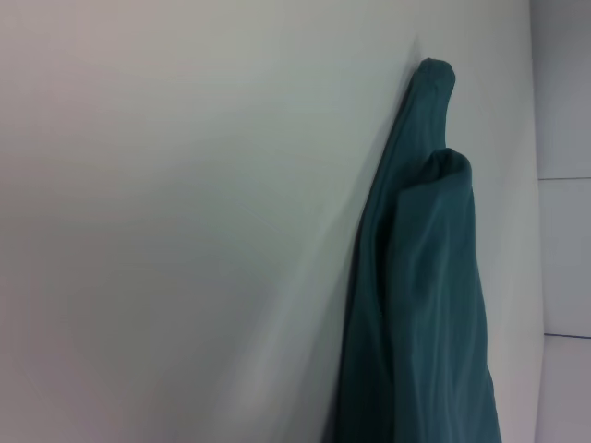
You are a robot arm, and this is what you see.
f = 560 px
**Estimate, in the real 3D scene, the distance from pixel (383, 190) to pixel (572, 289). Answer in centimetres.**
approximately 96.0 cm

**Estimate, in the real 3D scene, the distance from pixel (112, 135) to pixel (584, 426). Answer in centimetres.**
approximately 109.4 cm

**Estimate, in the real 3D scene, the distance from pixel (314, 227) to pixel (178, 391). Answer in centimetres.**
approximately 7.7 cm

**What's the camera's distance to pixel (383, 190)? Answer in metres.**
approximately 0.232 m

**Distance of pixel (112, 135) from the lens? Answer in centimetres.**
approximately 10.3 cm

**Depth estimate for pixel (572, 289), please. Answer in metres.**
approximately 1.050 m

